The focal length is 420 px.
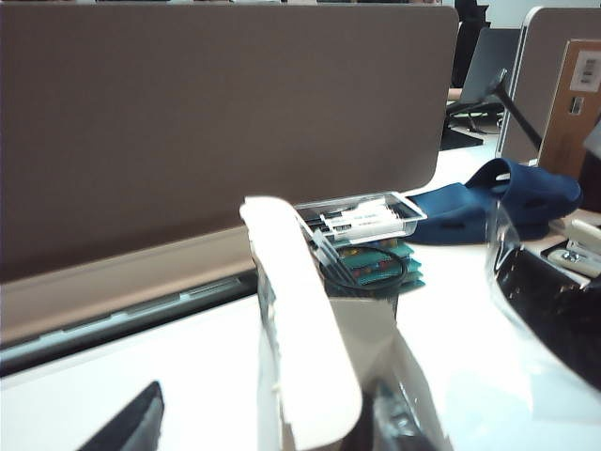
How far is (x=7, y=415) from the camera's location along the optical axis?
394 mm

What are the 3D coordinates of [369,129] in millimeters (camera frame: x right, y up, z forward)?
(102, 163, 711)

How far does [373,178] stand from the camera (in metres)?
0.761

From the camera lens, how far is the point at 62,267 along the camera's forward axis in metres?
0.543

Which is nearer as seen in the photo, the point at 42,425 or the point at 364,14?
the point at 42,425

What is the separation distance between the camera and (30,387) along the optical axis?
42.5 centimetres

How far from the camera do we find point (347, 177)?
2.391 ft

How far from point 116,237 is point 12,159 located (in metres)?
0.149

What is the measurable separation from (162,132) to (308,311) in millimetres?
469

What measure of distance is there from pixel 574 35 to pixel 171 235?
0.884 metres

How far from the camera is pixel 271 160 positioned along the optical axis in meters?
0.639

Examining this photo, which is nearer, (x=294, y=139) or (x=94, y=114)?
(x=94, y=114)

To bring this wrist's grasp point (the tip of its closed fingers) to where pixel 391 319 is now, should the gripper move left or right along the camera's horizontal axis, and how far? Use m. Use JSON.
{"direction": "right", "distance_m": 0.057}

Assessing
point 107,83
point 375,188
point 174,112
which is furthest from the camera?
point 375,188

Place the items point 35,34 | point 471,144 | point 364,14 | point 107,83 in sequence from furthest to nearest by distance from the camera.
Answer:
point 471,144 → point 364,14 → point 107,83 → point 35,34

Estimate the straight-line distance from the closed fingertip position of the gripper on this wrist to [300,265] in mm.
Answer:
65

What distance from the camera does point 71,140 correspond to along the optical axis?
49.3 centimetres

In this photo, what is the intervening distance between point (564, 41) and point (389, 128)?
1.482 feet

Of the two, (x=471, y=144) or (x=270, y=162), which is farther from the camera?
(x=471, y=144)

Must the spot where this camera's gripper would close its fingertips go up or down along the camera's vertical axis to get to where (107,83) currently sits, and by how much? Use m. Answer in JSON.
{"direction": "up", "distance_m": 0.201}

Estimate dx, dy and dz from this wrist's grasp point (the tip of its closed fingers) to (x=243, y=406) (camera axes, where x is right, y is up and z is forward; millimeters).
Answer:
(-52, -132, 309)

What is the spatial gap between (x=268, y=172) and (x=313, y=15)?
0.737 ft

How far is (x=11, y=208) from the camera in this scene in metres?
0.489

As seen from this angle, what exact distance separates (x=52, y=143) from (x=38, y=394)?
268mm

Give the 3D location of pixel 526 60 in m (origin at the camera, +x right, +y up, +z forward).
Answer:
(0.428, 0.327, 0.843)

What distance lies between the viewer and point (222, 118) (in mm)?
574

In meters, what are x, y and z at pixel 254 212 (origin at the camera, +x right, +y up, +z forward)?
(-0.024, 0.006, 0.190)
